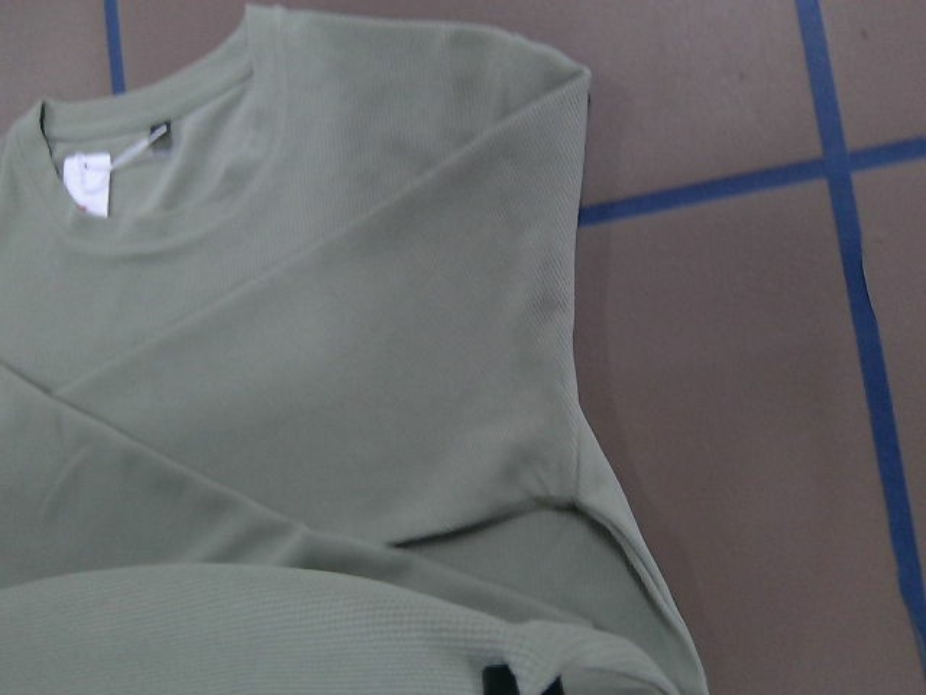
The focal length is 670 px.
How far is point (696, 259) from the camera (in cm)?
32.8
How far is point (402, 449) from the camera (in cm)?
36.2
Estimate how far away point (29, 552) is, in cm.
43.0
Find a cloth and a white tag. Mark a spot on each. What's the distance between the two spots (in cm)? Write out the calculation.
Cloth: pixel (304, 464), depth ≈ 37.7 cm
White tag: pixel (84, 167), depth ≈ 43.2 cm
Difference in the image plane ≈ 24.0 cm
Depth difference = 43.2 − 37.7 = 5.5 cm
Distance = √(difference in the image plane² + depth difference²) = √(24.0² + 5.5²) = 24.6 cm
